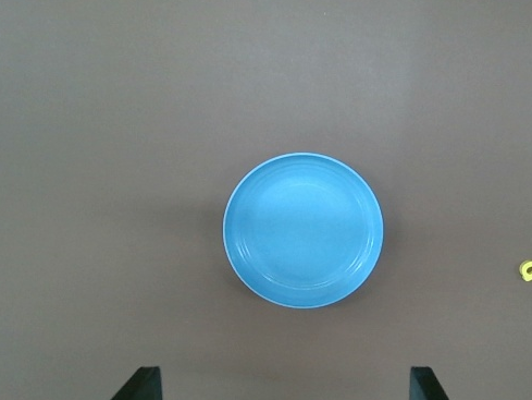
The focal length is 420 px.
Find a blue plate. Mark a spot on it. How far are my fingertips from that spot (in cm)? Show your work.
Where the fingertips would meet: pixel (286, 375), depth ~ 16.4 cm
Blue plate: pixel (304, 219), depth ~ 53.7 cm
Forward = object depth - fingertip depth = 53.7 - 16.4 = 37.3 cm
Right of the fingertips ~ -0.2 cm
Down from the fingertips ~ -5.8 cm
Total distance = sqrt(forward**2 + right**2 + down**2) = sqrt(37.3**2 + (-0.2)**2 + (-5.8)**2) = 37.7 cm
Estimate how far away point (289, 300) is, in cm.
53.9
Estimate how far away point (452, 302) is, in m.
0.565
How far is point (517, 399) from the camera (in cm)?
59.1
